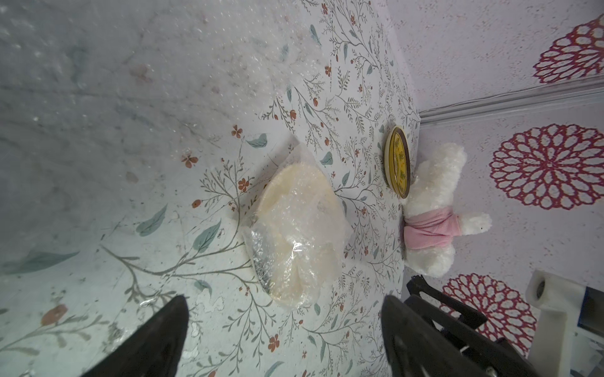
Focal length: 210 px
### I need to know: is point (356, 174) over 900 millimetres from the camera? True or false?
False

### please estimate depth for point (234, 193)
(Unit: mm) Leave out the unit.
203

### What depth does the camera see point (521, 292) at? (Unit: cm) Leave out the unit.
48.6

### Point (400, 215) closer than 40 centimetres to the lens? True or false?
False

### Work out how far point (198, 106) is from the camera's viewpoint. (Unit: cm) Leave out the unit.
17.9

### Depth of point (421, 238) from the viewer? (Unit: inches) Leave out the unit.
19.7

